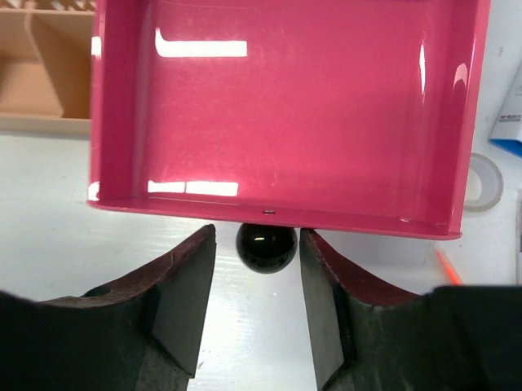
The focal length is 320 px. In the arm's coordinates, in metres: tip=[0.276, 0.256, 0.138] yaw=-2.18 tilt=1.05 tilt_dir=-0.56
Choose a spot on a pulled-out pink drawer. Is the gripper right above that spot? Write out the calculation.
Pulled-out pink drawer: pixel (285, 114)
Going straight down, the gripper lands at: (257, 234)
Error right in the image ≈ 0.014 m
Error up in the image ≈ 0.064 m
Image right, in the arm's axes = (cos(yaw), sin(yaw)) = (cos(-2.18), sin(-2.18)) = (-0.572, -0.820)
Image up, in the arm's axes = (-sin(yaw), cos(yaw)) = (0.820, -0.572)
Move = error right × image right + error up × image up = 0.014 × (-0.572, -0.820) + 0.064 × (0.820, -0.572) = (0.044, -0.048) m
New position = tip + move = (0.276, 0.256) + (0.044, -0.048) = (0.320, 0.208) m
Distance to move = √(0.044² + (-0.048)²) = 0.065 m
Lined up (within 0.02 m)? 0.065 ≥ 0.02, so no
